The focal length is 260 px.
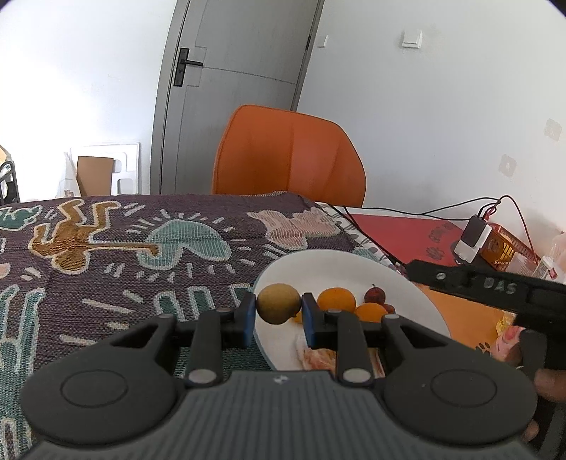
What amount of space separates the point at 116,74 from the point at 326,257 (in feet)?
5.016

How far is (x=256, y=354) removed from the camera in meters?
0.205

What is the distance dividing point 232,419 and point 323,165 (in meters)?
0.787

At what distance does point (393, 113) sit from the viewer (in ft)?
3.036

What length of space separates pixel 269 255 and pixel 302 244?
0.201 ft

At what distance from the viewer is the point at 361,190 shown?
78.3 centimetres

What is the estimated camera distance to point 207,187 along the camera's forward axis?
5.448 ft

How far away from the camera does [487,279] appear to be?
124mm

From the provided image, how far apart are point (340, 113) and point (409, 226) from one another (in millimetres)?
897

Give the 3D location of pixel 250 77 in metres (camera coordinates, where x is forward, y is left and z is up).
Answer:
(1.377, 0.180, 0.962)

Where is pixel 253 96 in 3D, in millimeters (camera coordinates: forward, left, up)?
(1455, 166, 866)

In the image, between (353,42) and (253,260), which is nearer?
(253,260)

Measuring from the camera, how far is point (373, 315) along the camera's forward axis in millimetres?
222

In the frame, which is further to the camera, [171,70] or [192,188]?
[192,188]

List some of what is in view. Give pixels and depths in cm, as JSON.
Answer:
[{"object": "red basket", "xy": [502, 244], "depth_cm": 47.7}, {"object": "purple patterned cloth", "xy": [124, 255], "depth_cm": 26.5}, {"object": "round yellow-green fruit", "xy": [278, 303], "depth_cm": 13.1}, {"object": "white plate", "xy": [329, 269], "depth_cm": 29.4}, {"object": "orange chair", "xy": [288, 156], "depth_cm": 75.1}]

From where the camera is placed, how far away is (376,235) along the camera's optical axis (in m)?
0.480

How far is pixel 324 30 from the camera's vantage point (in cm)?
124.7

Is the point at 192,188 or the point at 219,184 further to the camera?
the point at 192,188
